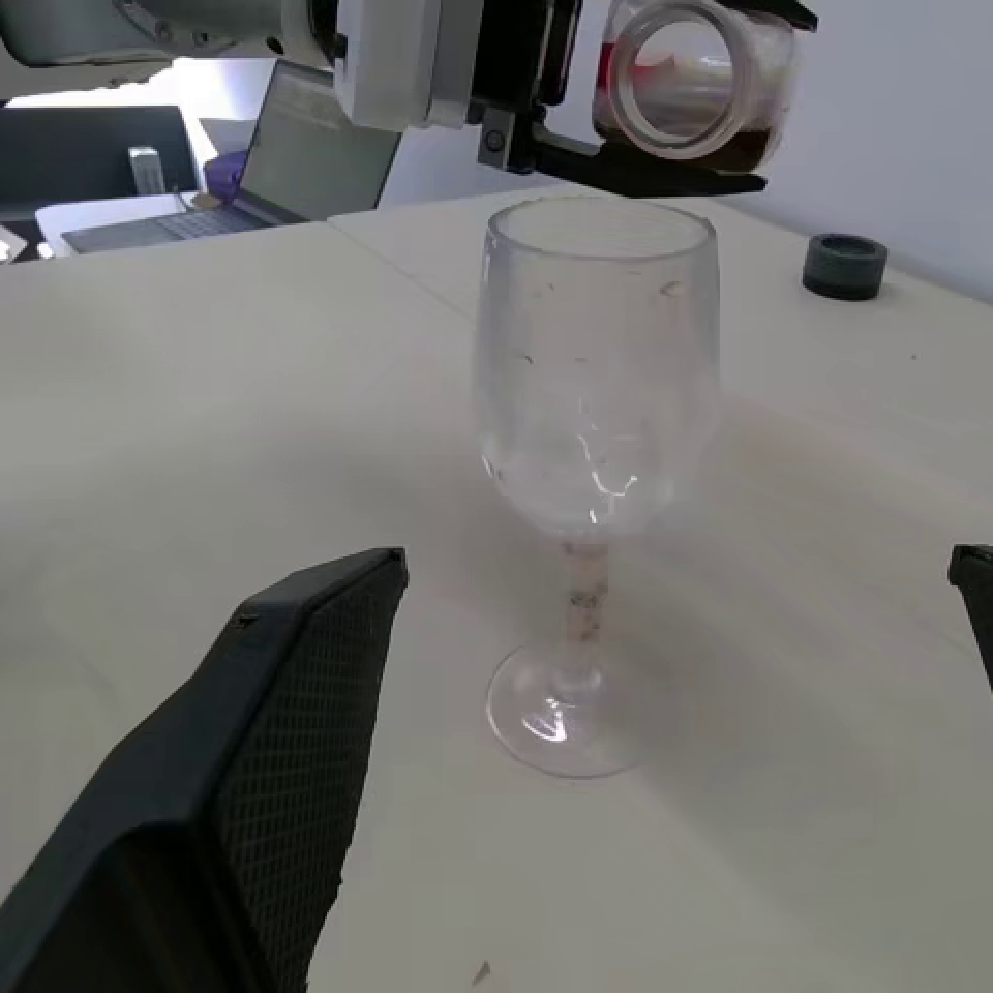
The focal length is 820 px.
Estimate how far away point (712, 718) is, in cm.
31.6
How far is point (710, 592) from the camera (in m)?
0.373
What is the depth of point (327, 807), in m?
0.076
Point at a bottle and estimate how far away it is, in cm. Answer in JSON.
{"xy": [683, 104], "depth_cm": 21.9}
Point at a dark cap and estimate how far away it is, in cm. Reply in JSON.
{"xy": [845, 263], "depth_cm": 66.0}
